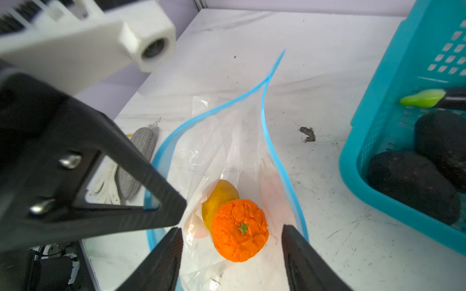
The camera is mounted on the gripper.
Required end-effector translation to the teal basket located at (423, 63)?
Head 0.282 metres right, 0.075 metres up and 0.193 metres forward.
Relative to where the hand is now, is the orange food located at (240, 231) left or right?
I'd say right.
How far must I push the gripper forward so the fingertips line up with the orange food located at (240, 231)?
0.047 metres or so.
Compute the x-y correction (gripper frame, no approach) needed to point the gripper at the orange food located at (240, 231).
The in-plane displacement from the gripper axis to the orange food located at (240, 231) amounts to 0.012 metres right and 0.064 metres down.
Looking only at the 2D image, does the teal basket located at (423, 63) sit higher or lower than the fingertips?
In the 2D image, the teal basket located at (423, 63) appears higher than the fingertips.
